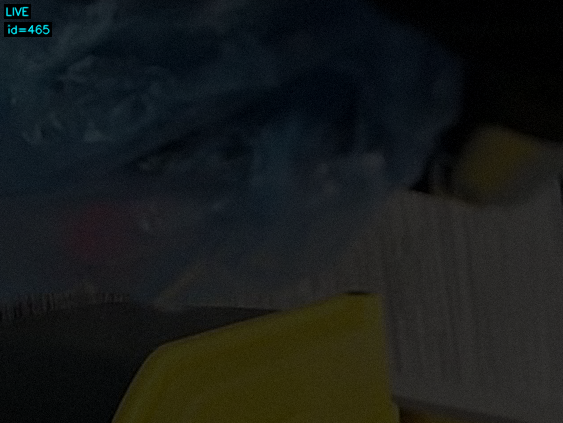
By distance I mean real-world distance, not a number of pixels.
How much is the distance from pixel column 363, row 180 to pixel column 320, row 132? Pixel column 320, row 132 lies at a distance from pixel column 363, row 180 of about 13 millimeters.
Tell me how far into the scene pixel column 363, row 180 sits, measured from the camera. Looking through the camera, pixel column 363, row 180 is about 103 millimeters away.
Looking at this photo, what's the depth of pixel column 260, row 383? Seen from the camera, pixel column 260, row 383 lies at a depth of 399 millimeters.
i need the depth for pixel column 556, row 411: In camera coordinates, pixel column 556, row 411 has a depth of 560 millimeters.
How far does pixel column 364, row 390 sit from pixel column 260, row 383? From pixel column 260, row 383 to pixel column 364, row 390 it is 136 millimeters.
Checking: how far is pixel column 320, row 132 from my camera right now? Pixel column 320, row 132 has a depth from the camera of 96 millimeters.
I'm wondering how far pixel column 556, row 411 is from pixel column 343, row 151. distance from pixel column 343, row 151 to pixel column 556, row 411 is roughly 562 millimeters
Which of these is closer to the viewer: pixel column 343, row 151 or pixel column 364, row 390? In the depth comparison of pixel column 343, row 151 and pixel column 364, row 390, the closer one is pixel column 343, row 151.
